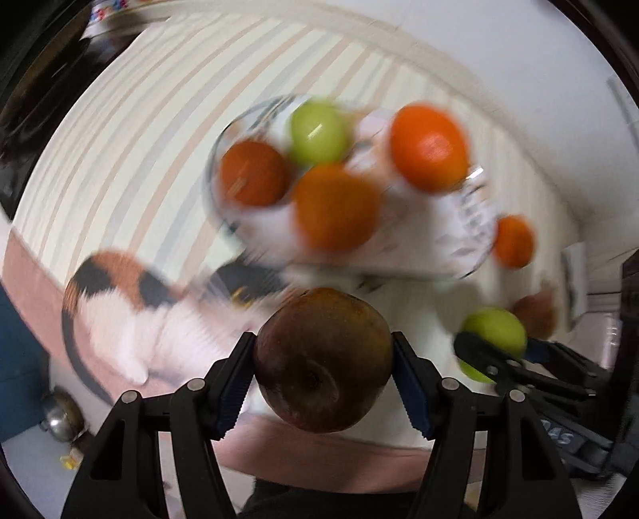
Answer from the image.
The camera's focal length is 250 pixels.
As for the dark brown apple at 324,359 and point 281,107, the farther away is point 281,107.
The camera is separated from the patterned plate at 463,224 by 21.9 centimetres.
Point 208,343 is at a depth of 18.4 centimetres.
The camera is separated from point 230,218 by 17.4 centimetres.
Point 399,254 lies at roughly 21.1 centimetres from the camera.
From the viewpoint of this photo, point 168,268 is 18.3 centimetres away.
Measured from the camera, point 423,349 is 21.9 centimetres away.
